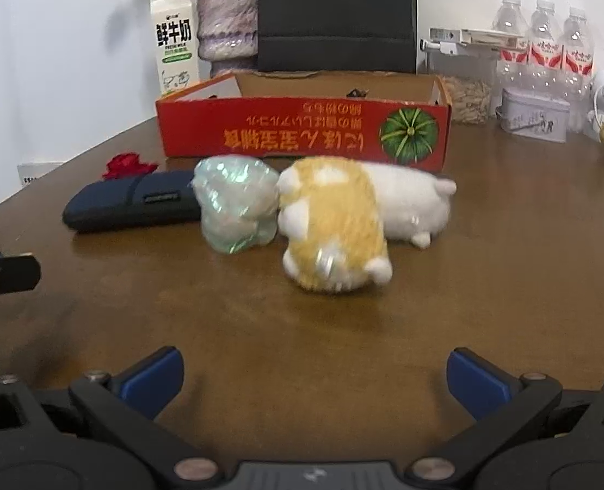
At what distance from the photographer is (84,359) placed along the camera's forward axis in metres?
0.193

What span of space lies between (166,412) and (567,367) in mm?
200

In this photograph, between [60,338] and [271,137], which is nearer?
[60,338]

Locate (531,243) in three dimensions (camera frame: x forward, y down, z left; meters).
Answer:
(0.274, -0.002, -0.175)

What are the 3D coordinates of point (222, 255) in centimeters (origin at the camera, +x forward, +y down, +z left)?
(27.5, 0.7, 5.5)

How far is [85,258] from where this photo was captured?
0.280 m

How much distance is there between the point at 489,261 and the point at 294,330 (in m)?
0.144

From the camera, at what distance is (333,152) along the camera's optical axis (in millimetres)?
413

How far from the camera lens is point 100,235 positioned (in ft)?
1.022

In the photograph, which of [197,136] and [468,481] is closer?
[468,481]

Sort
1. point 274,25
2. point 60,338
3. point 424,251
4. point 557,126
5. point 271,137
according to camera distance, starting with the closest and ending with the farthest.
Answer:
point 60,338 → point 424,251 → point 271,137 → point 557,126 → point 274,25

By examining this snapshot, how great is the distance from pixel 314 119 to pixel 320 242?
9.06 inches

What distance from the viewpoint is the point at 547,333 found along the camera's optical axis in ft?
0.632

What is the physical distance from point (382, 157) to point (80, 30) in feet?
2.877

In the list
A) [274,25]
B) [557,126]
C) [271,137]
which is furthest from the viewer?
[274,25]

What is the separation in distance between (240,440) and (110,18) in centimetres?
96.8

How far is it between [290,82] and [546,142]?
40.2 cm

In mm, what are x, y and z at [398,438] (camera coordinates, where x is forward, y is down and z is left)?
(150, 80, -39)

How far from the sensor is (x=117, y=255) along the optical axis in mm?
283

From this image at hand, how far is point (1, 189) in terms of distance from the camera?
47.45 inches

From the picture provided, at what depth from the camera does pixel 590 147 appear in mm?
494

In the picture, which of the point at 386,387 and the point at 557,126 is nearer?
the point at 386,387

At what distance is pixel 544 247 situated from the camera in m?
0.268
